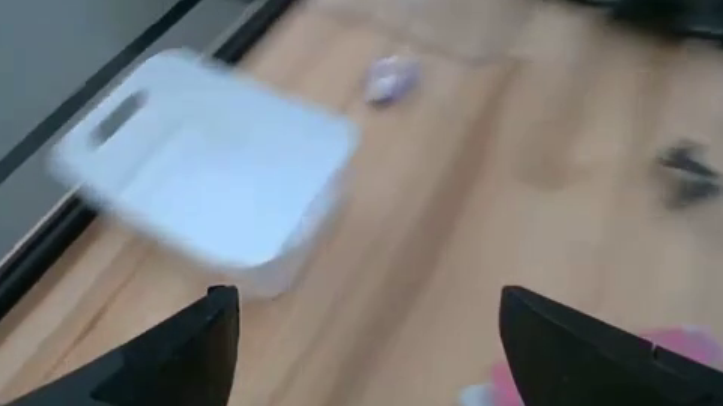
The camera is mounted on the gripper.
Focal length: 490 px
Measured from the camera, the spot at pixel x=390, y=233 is 41.3 cm away.
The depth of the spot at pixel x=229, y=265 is 31.4 cm.
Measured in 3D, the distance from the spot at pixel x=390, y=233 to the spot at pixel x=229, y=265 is 14.9 cm.
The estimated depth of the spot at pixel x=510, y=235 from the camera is 41.7 cm.
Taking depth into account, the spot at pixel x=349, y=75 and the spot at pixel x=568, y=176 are 23.4 cm apart.
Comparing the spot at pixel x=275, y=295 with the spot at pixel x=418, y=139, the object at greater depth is the spot at pixel x=418, y=139.
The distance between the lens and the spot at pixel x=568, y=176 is 45.2 cm.
